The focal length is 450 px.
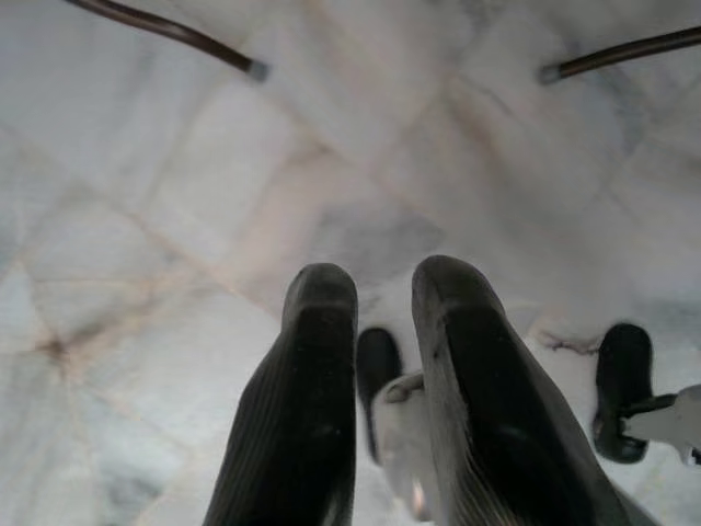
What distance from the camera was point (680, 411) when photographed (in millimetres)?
499

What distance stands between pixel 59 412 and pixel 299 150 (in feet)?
1.700

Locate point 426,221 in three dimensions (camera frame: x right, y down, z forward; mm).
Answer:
(107, -58, 657)

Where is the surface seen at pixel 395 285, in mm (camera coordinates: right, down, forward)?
(61, 35, 655)

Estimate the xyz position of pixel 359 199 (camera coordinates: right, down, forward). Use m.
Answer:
(0.008, -0.091, 0.655)

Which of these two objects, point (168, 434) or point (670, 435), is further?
point (168, 434)

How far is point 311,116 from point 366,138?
0.286 feet

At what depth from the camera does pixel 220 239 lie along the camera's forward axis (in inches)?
25.61

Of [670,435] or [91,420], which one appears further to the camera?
[91,420]

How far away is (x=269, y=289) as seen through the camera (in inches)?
25.61

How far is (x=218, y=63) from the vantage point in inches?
25.79

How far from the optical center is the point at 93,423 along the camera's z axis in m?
0.642

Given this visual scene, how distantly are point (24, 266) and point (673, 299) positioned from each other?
3.143 feet

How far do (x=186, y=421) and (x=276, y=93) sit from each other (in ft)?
1.633

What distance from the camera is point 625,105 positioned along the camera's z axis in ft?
2.193

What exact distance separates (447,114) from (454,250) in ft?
0.665

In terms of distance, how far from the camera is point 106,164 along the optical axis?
0.653 meters

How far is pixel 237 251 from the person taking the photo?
65.0 cm

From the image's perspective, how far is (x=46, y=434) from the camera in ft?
2.104

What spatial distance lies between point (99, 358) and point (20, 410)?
0.136 meters

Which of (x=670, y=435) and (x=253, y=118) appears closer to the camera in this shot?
(x=670, y=435)
